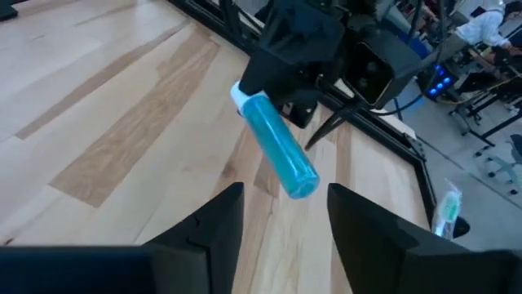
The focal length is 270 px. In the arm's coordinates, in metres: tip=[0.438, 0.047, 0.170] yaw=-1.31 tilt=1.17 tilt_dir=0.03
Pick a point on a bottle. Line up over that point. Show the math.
Bottle: at (296, 172)
Where the gripper would land: below the picture
Error right in the picture ≈ 0.022 m
Error up in the picture ≈ 0.030 m
Picture right, in the arm's axes = (cos(yaw), sin(yaw)) = (cos(-1.31), sin(-1.31)) = (0.258, -0.966)
Picture up, in the arm's axes = (-sin(yaw), cos(yaw)) = (0.966, 0.258)
Move = error right × picture right + error up × picture up = 0.022 × (0.258, -0.966) + 0.030 × (0.966, 0.258) = (0.035, -0.014) m
New position = tip + move = (0.438, 0.047) + (0.035, -0.014) = (0.473, 0.033) m
Length of the move = √(0.035² + (-0.014)²) = 0.038 m
Lined up before moving (within 0.02 m)? 0.038 ≥ 0.02, so no
